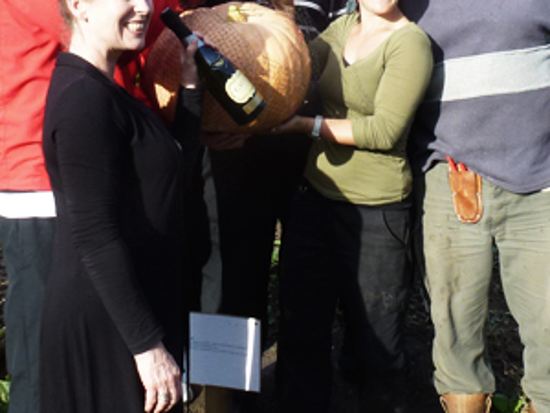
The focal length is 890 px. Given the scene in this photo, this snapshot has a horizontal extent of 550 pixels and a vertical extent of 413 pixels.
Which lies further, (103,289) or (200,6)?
(200,6)

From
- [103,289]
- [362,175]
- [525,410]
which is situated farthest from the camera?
[525,410]

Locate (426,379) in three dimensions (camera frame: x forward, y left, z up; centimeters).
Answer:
(367, -63, -71)

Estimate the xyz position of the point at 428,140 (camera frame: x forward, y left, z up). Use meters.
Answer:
(2.91, -0.51, 0.22)

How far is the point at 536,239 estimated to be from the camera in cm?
280

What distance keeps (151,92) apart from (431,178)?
101cm

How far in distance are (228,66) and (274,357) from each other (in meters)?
1.93

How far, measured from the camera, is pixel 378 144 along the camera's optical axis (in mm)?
2658

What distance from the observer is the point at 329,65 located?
2.82 meters

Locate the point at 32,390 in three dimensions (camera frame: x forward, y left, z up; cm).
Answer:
(235, 62, -47)

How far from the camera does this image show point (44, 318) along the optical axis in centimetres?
202

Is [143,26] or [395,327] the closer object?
[143,26]

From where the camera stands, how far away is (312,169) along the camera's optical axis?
9.36 feet

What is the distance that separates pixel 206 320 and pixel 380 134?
0.75m

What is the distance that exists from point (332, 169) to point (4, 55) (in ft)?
3.37

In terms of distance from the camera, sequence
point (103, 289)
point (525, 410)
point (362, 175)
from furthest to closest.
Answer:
point (525, 410) > point (362, 175) > point (103, 289)

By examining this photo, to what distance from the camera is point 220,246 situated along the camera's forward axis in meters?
3.16

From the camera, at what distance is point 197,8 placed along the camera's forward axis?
2734mm

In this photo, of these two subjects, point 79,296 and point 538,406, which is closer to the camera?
point 79,296

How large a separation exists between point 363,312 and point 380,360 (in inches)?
6.7

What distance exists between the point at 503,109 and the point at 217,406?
1388mm

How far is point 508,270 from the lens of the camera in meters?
2.90

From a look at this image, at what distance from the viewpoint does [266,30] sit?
95.2 inches
